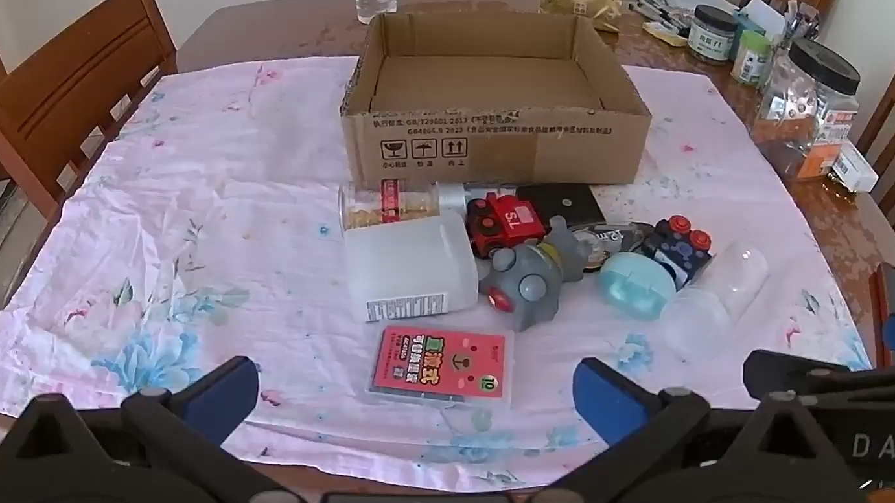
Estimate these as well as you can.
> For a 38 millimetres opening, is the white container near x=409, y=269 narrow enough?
no
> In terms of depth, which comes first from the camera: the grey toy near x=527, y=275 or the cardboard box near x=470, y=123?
the grey toy
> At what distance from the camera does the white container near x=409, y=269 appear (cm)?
30.4 centimetres
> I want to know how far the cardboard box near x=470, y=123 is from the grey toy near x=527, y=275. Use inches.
5.2 inches
